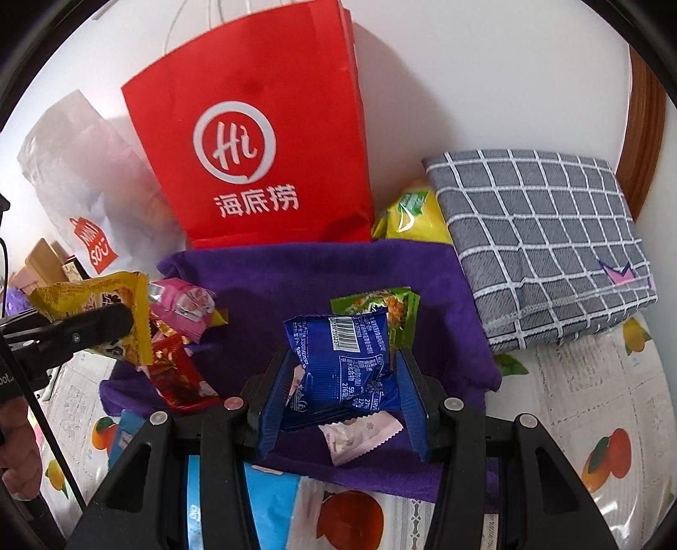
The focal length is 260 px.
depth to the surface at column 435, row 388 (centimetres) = 8.7
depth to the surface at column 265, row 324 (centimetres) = 24.2
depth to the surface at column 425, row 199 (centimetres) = 26.7
